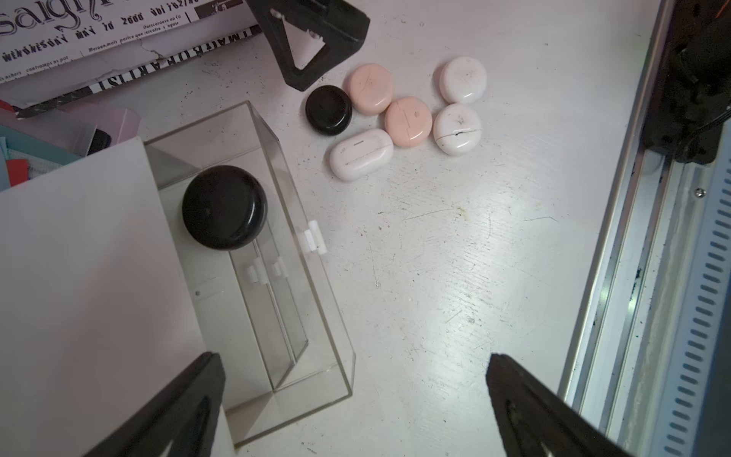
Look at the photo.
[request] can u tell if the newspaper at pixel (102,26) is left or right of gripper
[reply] Left.
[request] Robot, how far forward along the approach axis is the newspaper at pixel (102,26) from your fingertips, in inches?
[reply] 8.3 in.
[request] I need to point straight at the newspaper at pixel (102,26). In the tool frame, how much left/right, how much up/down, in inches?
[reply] 9.1 in to the left; 5.2 in up.
